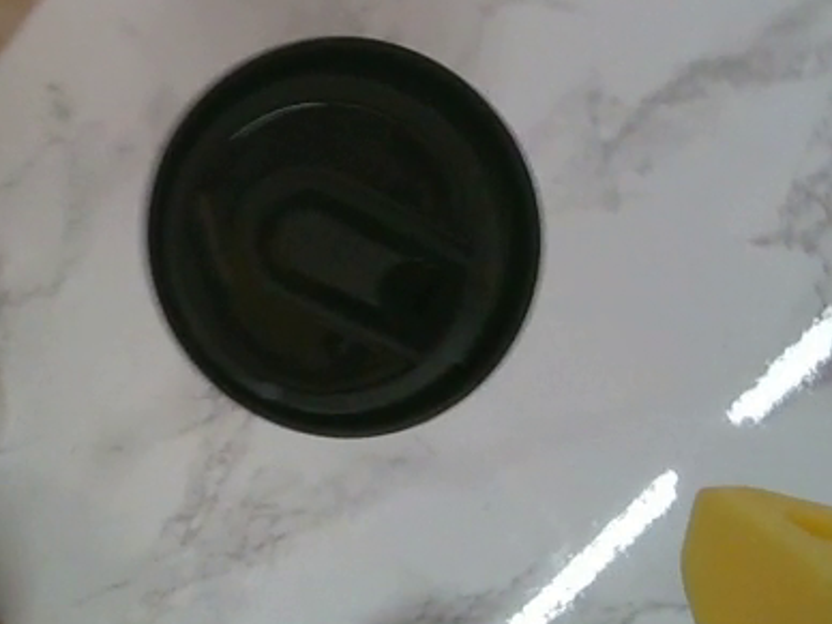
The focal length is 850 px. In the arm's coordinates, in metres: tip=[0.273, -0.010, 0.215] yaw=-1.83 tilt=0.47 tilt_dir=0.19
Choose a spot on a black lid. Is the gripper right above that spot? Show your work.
Black lid: pixel (344, 236)
Spot straight below the gripper: (393, 361)
Offset right in the picture: about -0.010 m
Offset up in the picture: about 0.025 m
Picture right, in the arm's axes = (cos(yaw), sin(yaw)) = (cos(-1.83), sin(-1.83)) = (-0.256, -0.967)
Picture up, in the arm's axes = (-sin(yaw), cos(yaw)) = (0.967, -0.256)
Move = offset right * picture right + offset up * picture up = -0.010 * (-0.256, -0.967) + 0.025 * (0.967, -0.256) = (0.027, 0.003) m
Target = tip + move = (0.273, -0.010) + (0.027, 0.003) = (0.300, -0.007) m
Length of the move = sqrt(0.027^2 + 0.003^2) = 0.027 m
Lined up (within 0.02 m)? 0.027 >= 0.02, so no
